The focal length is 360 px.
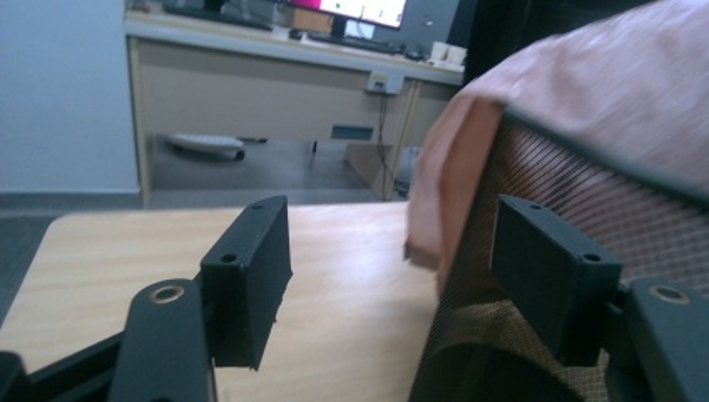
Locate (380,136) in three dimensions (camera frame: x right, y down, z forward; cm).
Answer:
(12.3, -31.8, 179.4)

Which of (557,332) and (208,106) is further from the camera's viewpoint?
(208,106)

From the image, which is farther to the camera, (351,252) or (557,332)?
(351,252)

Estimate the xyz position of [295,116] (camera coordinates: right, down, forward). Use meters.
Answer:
(-0.264, -0.370, 1.591)

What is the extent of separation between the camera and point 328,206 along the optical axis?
24.05 inches

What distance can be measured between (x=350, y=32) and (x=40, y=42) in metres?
1.327

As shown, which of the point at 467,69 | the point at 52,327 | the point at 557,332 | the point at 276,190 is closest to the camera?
the point at 557,332

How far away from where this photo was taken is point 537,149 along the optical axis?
0.162 metres

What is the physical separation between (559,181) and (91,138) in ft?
5.198

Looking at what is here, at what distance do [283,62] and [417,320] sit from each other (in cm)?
129.6

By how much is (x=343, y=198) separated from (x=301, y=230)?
1405mm

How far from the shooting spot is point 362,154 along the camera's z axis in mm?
2190

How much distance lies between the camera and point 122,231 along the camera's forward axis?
1.467 ft

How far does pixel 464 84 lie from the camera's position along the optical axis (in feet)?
5.140

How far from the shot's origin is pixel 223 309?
0.072m

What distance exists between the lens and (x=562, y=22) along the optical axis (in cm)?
134.3

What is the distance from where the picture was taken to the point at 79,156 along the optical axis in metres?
1.331
